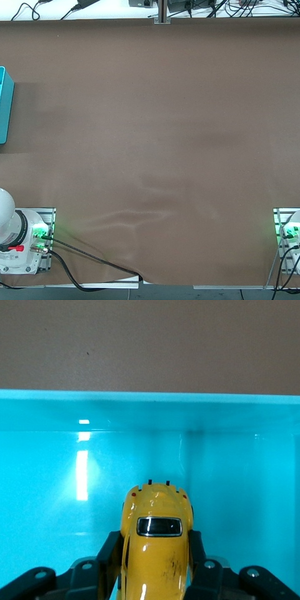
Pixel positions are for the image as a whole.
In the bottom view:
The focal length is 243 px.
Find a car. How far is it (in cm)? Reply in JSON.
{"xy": [154, 543], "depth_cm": 13.7}
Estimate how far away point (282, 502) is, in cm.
22.7
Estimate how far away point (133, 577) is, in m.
0.135
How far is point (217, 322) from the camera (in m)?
0.219
